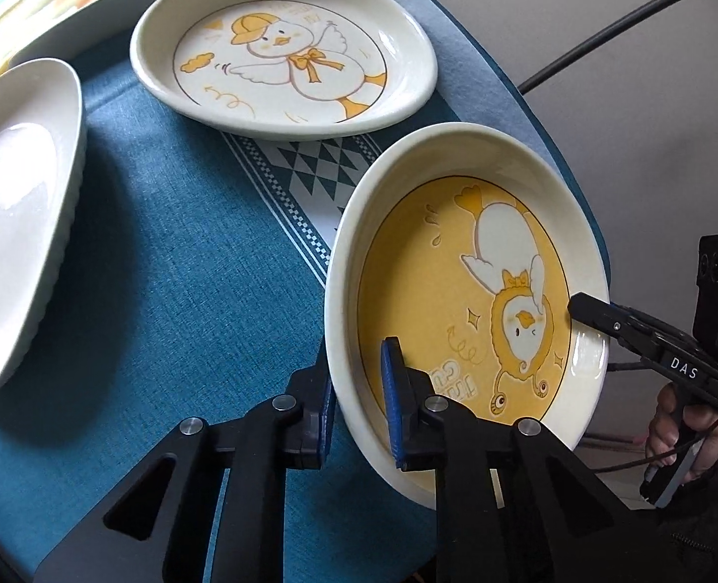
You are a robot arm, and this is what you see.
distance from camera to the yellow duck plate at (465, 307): 15 centimetres
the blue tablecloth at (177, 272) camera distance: 11 centimetres
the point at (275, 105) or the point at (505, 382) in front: The point at (275, 105)
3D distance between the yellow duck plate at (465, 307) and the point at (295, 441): 11 centimetres
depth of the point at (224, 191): 12 centimetres
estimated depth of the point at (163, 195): 11 centimetres
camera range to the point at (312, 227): 14 centimetres
